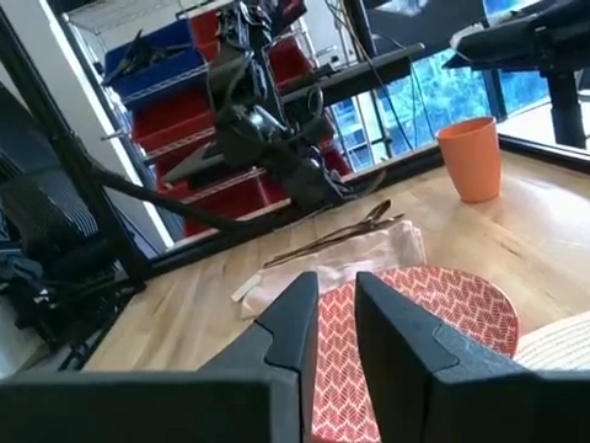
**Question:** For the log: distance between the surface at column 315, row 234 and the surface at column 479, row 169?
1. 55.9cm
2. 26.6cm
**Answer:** 2

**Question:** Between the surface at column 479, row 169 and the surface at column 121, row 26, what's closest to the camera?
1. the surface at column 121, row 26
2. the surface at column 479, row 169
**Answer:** 2

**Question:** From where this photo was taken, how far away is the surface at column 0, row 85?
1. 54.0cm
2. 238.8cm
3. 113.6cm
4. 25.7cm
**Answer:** 2

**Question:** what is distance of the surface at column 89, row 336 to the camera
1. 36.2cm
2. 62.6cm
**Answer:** 2

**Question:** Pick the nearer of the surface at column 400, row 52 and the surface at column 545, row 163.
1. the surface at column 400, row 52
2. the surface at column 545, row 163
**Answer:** 2

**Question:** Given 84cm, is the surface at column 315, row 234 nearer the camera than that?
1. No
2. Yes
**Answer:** 2

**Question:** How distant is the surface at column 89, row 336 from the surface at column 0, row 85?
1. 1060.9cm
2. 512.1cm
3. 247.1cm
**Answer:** 3

